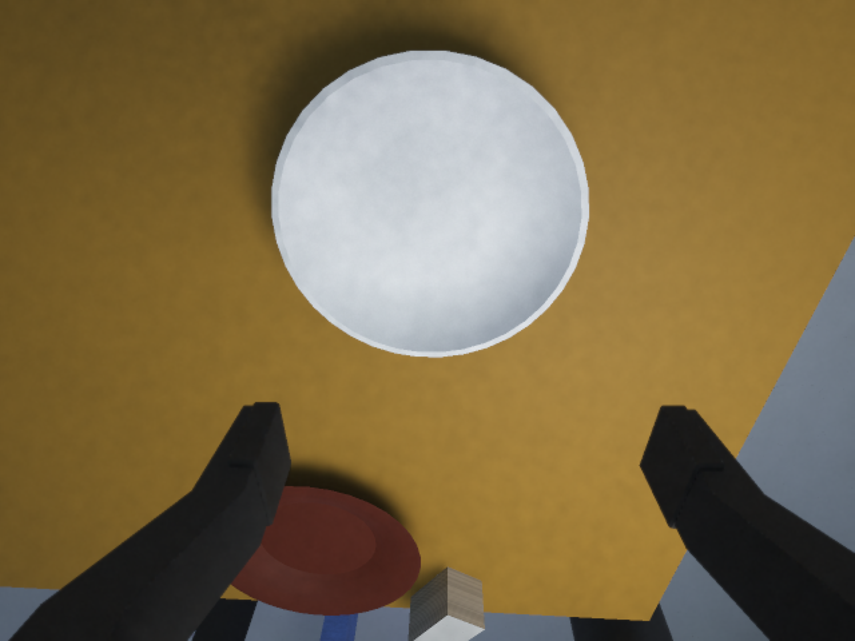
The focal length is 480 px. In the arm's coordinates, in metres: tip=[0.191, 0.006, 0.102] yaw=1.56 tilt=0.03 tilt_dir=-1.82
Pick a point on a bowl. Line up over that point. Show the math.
Bowl: at (430, 203)
Where the gripper would land: (456, 225)
Offset right in the picture: about -0.012 m
Offset up in the picture: about 0.010 m
Picture right, in the arm's axes = (cos(yaw), sin(yaw)) = (cos(1.56), sin(1.56)) = (0.011, 1.000)
Picture up, in the arm's axes = (-sin(yaw), cos(yaw)) = (-1.000, 0.011)
Move = offset right * picture right + offset up * picture up = -0.012 * (0.011, 1.000) + 0.010 * (-1.000, 0.011) = (-0.010, -0.012) m
Goal = tip + move = (0.191, 0.006) + (-0.010, -0.012) = (0.181, -0.006) m
Distance to move = sqrt((-0.010)^2 + (-0.012)^2) = 0.016 m
Already lined up (within 0.02 m)? 0.016 < 0.02, so yes
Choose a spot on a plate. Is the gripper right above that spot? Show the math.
Plate: at (330, 556)
Where the gripper would land: (456, 225)
Offset right in the picture: about -0.086 m
Offset up in the picture: about -0.269 m
Picture right, in the arm's axes = (cos(yaw), sin(yaw)) = (cos(1.56), sin(1.56)) = (0.011, 1.000)
Picture up, in the arm's axes = (-sin(yaw), cos(yaw)) = (-1.000, 0.011)
Move = offset right * picture right + offset up * picture up = -0.086 * (0.011, 1.000) + (-0.269) * (-1.000, 0.011) = (0.268, -0.089) m
Goal = tip + move = (0.191, 0.006) + (0.268, -0.089) = (0.459, -0.083) m
Distance to move = sqrt(0.268^2 + (-0.089)^2) = 0.282 m
Lined up (within 0.02 m)? 0.282 >= 0.02, so no
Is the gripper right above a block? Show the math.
Block: at (448, 608)
Where the gripper would land: (456, 225)
Offset right in the picture: about 0.005 m
Offset up in the picture: about -0.284 m
Picture right, in the arm's axes = (cos(yaw), sin(yaw)) = (cos(1.56), sin(1.56)) = (0.011, 1.000)
Picture up, in the arm's axes = (-sin(yaw), cos(yaw)) = (-1.000, 0.011)
Move = offset right * picture right + offset up * picture up = 0.005 * (0.011, 1.000) + (-0.284) * (-1.000, 0.011) = (0.284, 0.002) m
Goal = tip + move = (0.191, 0.006) + (0.284, 0.002) = (0.475, 0.008) m
Distance to move = sqrt(0.284^2 + 0.002^2) = 0.284 m
Lined up (within 0.02 m)? 0.284 >= 0.02, so no
